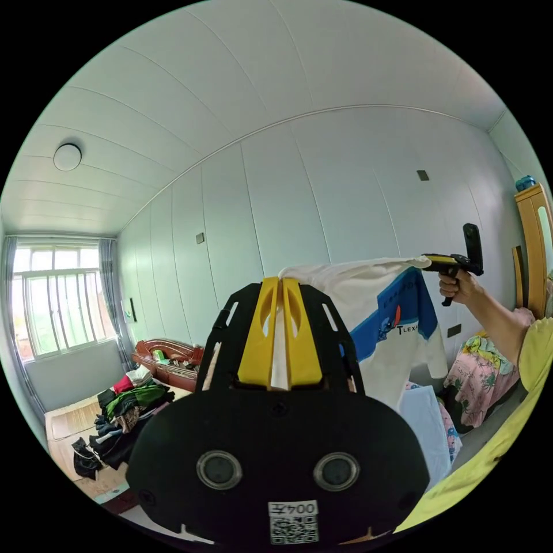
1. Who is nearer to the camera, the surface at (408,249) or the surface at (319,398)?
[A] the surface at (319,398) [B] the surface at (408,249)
A
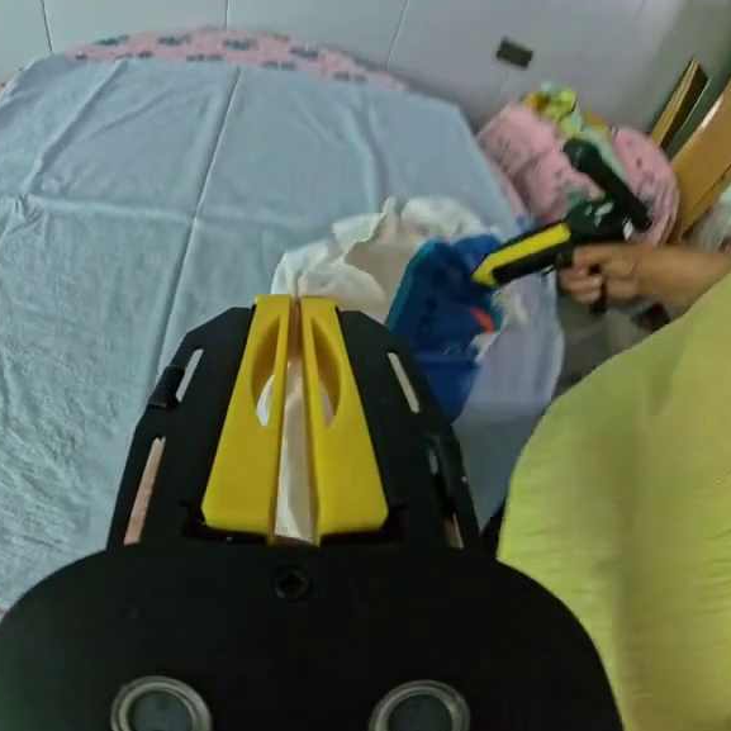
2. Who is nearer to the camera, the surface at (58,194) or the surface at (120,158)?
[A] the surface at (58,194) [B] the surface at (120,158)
A
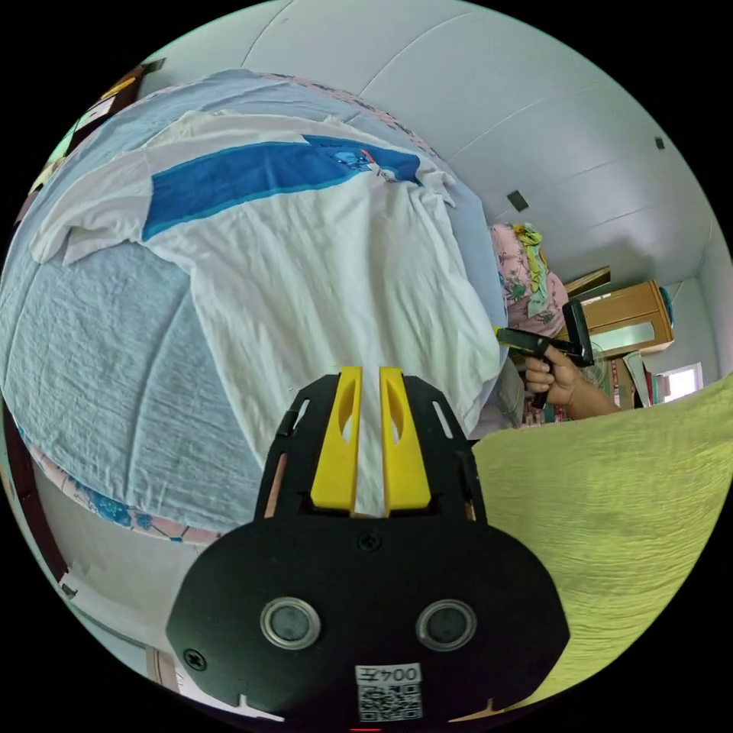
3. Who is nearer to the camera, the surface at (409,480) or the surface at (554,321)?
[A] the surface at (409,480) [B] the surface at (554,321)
A
